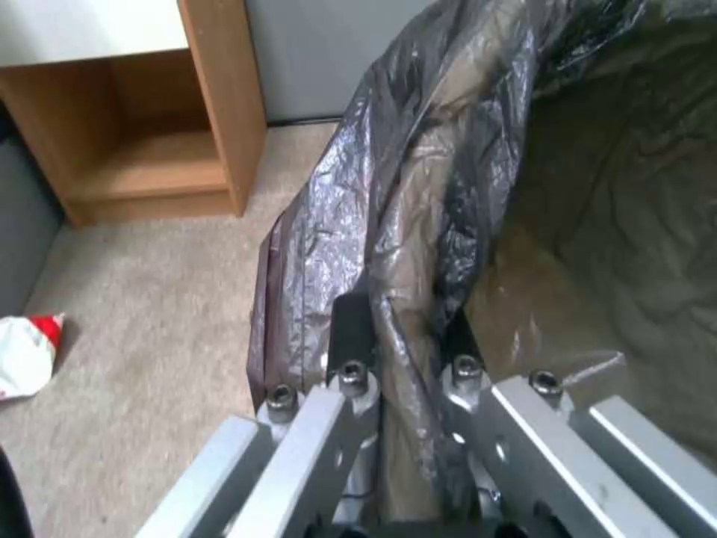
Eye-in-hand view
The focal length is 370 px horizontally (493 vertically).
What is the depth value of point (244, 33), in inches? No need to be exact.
35 inches
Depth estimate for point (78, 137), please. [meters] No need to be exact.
0.84 meters
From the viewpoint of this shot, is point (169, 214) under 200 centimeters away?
Yes
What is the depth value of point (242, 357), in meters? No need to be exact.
0.63 meters
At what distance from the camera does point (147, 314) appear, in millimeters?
685 millimeters
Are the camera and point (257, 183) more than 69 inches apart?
No
